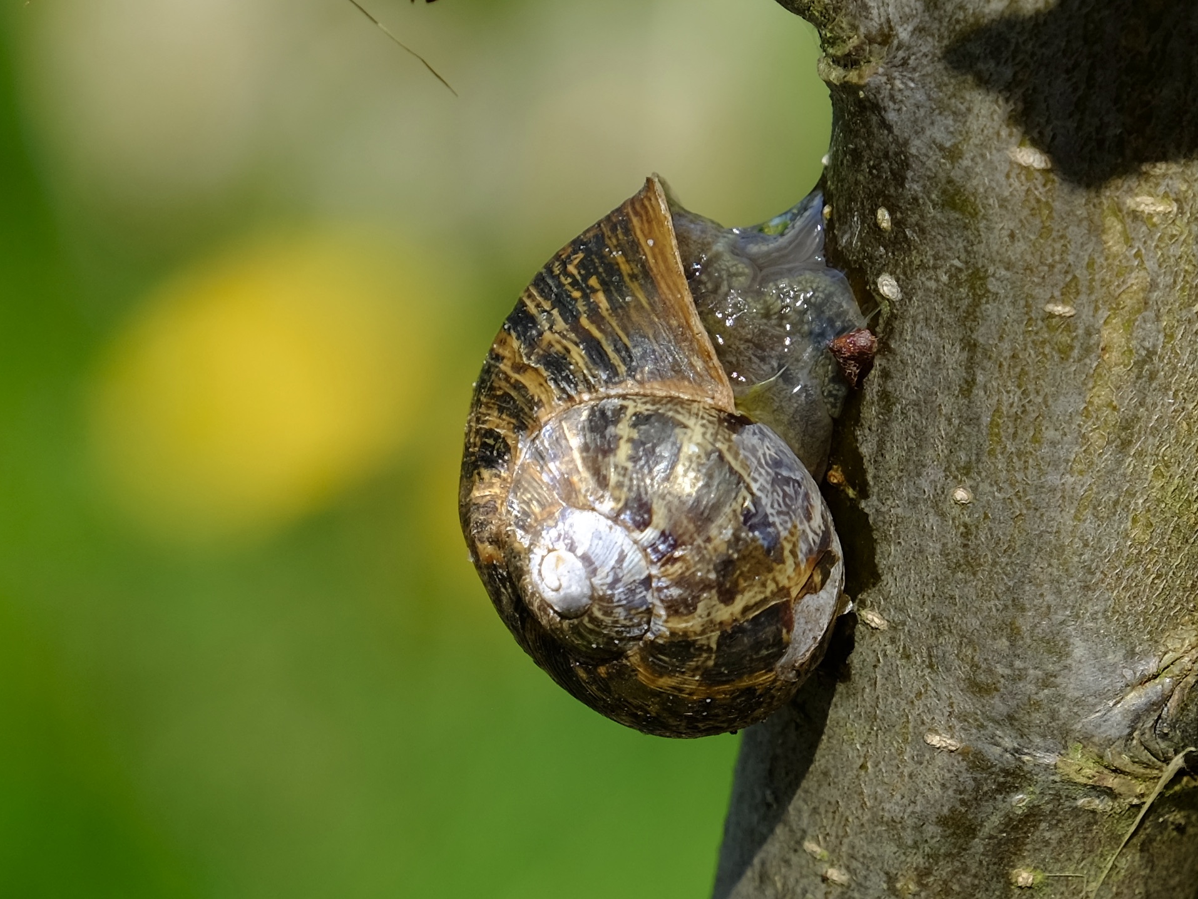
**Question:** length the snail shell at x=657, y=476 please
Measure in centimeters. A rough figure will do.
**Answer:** 3 centimetres

